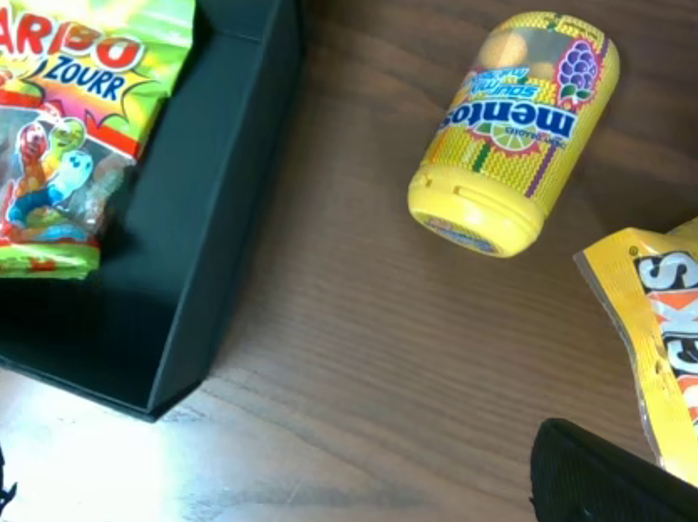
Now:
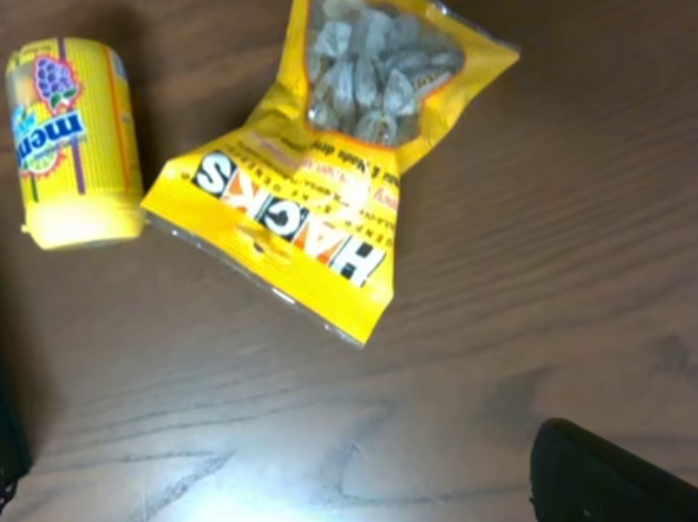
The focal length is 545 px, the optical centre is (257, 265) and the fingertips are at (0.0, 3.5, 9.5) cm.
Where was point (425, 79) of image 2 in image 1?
out of view
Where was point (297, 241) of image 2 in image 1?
[682, 381]
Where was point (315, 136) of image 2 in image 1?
out of view
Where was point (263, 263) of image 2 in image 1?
[652, 385]
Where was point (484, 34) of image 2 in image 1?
out of view
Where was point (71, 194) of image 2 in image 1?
[517, 189]
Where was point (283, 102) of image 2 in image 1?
out of view
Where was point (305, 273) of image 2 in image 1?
[674, 417]
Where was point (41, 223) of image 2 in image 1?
[453, 192]
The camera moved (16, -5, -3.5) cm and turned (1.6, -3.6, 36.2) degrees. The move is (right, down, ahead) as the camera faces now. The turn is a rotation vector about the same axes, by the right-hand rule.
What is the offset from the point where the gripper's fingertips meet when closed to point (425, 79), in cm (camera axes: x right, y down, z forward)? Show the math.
Same point in image 1: out of view, so can't triangulate
Depth by eye ≈ 23.2 cm
Right of the camera = (x − centre x) × depth / focal length = (425 − 257) × 23.2 / 545 = 7.2 cm
Down from the camera = (y − centre y) × depth / focal length = (79 − 265) × 23.2 / 545 = -7.9 cm
From the fingertips = (right, down, depth) − fingertips = (7.2, -7.9, 23.2) − (0.0, 3.5, 9.5) = (7.2, -11.4, 13.7) cm
Between the fingers? no
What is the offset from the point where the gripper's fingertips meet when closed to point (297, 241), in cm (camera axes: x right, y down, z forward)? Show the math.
Same point in image 1: (682, 381)
Lens distortion: small
Without the rotation = (682, 381) rotated by (-1.6, 3.6, -36.2) degrees = (728, 103)
Shift in x = 728 − 297 = 431 px
Pixels from centre = 728 − 257 = 471 px
Depth = (focal length × move right − pixels from centre × move ahead) / shift = (545 × 16 − 471 × (-3.5)) / 431 = (8720 − (-1648.5)) / 431 = 10368.5 / 431 = 24.1 cm
Right of the camera = (x − centre x) × depth / focal length = (297 − 257) × 24.1 / 545 = 1.8 cm
Down from the camera = (y − centre y) × depth / focal length = (241 − 265) × 24.1 / 545 = -1.1 cm
From the fingertips = (right, down, depth) − fingertips = (1.8, -1.1, 24.1) − (0.0, 3.5, 9.5) = (1.8, -4.6, 14.6) cm
Between the fingers? no
